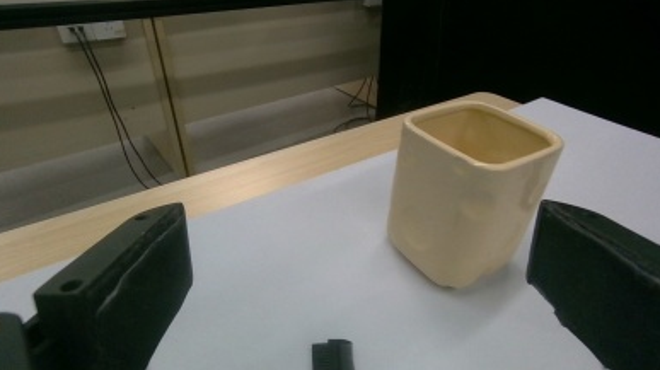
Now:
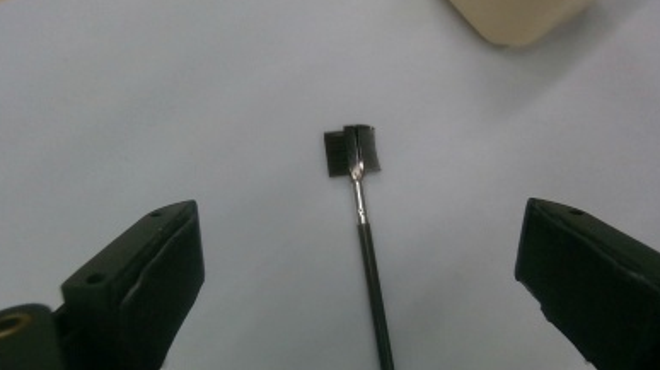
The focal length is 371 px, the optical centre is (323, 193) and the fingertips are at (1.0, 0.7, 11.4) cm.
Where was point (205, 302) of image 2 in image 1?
out of view
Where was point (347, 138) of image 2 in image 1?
[329, 349]
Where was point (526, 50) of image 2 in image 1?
[468, 292]
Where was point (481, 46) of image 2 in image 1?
[433, 288]
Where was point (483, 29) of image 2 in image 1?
[431, 275]
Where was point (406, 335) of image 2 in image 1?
out of view
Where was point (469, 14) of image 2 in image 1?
[420, 265]
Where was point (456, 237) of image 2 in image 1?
out of view
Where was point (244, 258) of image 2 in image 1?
out of view
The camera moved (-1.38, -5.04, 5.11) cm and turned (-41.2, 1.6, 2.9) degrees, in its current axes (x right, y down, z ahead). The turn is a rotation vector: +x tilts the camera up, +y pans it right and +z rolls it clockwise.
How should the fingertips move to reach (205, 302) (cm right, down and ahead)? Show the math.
Same point in image 1: out of view, so can't triangulate
Depth ≈ 16.8 cm
Right of the camera = (x - centre x) × depth / focal length = (205 - 323) × 16.8 / 371 = -5.3 cm
Down from the camera = (y - centre y) × depth / focal length = (302 - 193) × 16.8 / 371 = 4.9 cm
From the fingertips = (right, down, depth) - fingertips = (-5.3, 4.9, 16.8) - (1.0, 0.7, 11.4) = (-6.3, 4.2, 5.4) cm
Would closing now pinch that exact spot? no
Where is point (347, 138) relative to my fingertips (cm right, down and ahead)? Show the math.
Same point in image 1: (329, 349)
Lens distortion: small
Corrected for the turn = (329, 349) rotated by (41.2, -1.6, -2.9) degrees = (319, 70)
Parallax in y = 70 - 138 = -68 px
Pixels from centre = 70 - 193 = -123 px
Depth = (focal length × move down - pixels from centre × move ahead) / parallax = (371 × (-5.04) - (-123) × 5.11) / (-68) = (-1869.84 - (-628.53)) / (-68) = -1241.31 / (-68) = 18.3 cm
Right of the camera = (x - centre x) × depth / focal length = (347 - 323) × 18.3 / 371 = 1.2 cm
Down from the camera = (y - centre y) × depth / focal length = (138 - 193) × 18.3 / 371 = -2.7 cm
From the fingertips = (right, down, depth) - fingertips = (1.2, -2.7, 18.3) - (1.0, 0.7, 11.4) = (0.2, -3.4, 6.9) cm
Would closing now pinch that exact spot? no
